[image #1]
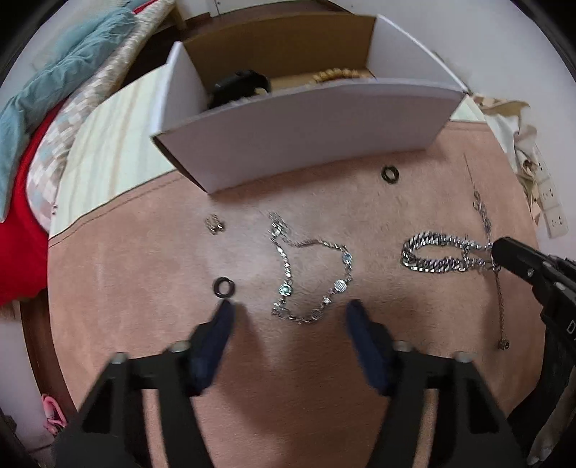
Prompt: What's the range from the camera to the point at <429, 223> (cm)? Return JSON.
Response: {"result_cm": 13.4}

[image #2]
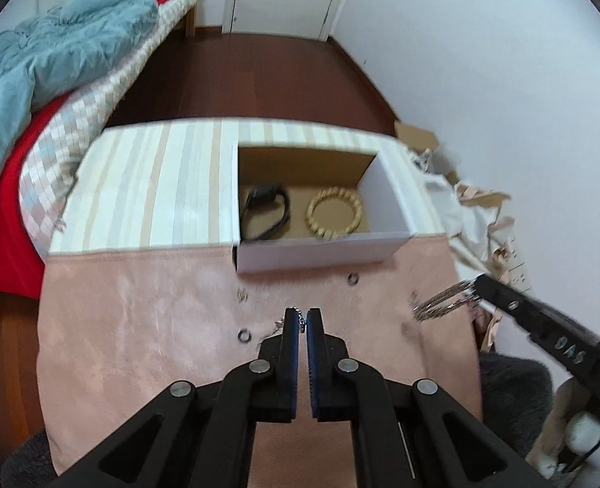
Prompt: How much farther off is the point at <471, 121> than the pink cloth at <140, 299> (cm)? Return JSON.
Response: {"result_cm": 52.2}

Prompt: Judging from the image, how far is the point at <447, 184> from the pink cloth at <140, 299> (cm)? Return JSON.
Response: {"result_cm": 83.7}

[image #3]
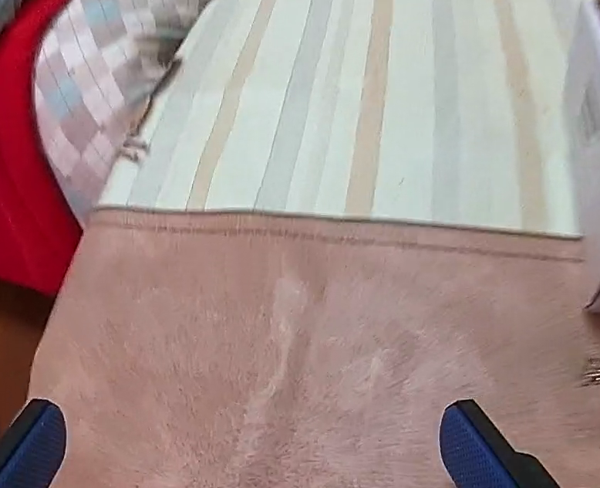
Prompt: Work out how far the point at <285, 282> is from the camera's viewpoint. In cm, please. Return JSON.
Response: {"result_cm": 21.0}

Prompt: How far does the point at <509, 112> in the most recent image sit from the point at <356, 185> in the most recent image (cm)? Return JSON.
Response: {"result_cm": 9.4}

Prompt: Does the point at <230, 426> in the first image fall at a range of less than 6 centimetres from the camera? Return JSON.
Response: {"result": false}

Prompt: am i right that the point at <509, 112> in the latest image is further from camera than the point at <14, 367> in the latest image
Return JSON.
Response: {"result": false}

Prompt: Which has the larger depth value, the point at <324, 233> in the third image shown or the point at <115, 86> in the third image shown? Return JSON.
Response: {"result": "point at <115, 86> in the third image shown"}

